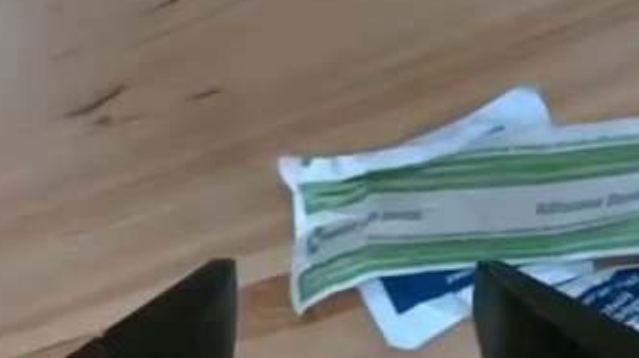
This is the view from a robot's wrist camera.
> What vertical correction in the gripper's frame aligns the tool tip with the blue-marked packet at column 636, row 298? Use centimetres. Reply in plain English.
Shift 2.0 cm down.
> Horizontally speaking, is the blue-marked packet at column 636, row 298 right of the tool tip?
yes
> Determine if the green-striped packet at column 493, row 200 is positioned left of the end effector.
no
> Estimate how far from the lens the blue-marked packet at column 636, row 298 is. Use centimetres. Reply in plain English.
Depth: 14.6 cm.
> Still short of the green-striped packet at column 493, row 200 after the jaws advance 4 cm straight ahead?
no
